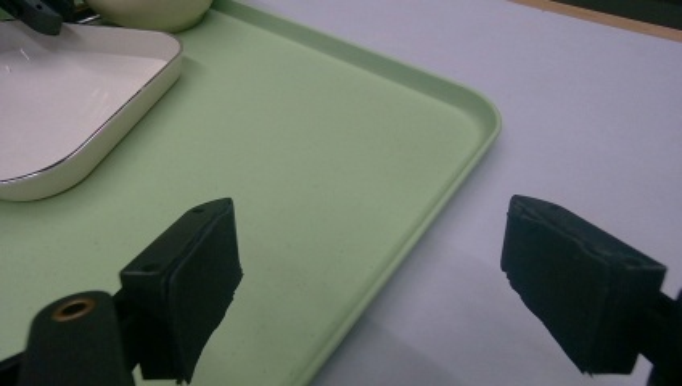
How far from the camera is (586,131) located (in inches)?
8.45

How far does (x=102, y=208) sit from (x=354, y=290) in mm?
123

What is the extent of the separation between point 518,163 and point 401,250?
0.095 meters

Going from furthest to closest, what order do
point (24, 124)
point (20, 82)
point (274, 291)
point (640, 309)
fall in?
1. point (20, 82)
2. point (24, 124)
3. point (274, 291)
4. point (640, 309)

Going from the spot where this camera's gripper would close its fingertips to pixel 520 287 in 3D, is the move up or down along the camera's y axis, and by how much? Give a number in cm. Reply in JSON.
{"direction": "down", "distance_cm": 1.7}

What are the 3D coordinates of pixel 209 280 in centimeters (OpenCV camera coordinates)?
(-2.9, 1.9, 7.7)

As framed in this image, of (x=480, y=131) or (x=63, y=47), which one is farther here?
(x=63, y=47)

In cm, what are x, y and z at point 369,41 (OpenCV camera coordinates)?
(2.3, -12.4, 28.5)

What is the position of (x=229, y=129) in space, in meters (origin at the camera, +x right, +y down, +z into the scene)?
(-0.064, -0.037, 0.202)

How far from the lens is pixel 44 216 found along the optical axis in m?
0.157

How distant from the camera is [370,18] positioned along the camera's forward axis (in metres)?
0.314

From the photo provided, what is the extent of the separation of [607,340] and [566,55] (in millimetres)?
289

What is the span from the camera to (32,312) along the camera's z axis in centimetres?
12.7

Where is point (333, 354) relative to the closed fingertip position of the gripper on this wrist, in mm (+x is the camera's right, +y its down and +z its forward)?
(-11, 51, 10)

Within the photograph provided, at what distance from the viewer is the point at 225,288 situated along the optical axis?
86 mm

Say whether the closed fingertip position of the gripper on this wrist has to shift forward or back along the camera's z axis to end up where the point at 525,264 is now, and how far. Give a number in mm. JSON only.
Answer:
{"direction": "back", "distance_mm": 27}

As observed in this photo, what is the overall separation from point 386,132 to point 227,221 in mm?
135

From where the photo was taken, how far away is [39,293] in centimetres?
13.3

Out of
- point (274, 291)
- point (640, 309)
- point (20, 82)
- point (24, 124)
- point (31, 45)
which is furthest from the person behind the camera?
point (31, 45)

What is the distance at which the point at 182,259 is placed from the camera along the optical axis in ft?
0.218

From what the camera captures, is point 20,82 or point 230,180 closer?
point 230,180

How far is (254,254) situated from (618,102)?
259 millimetres

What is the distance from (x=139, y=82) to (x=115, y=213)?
0.374 ft

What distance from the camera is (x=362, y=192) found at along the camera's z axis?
17.3 cm

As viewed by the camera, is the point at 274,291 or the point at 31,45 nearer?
the point at 274,291

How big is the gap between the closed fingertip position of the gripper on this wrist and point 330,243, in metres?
0.045

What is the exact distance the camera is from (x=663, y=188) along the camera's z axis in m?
0.184
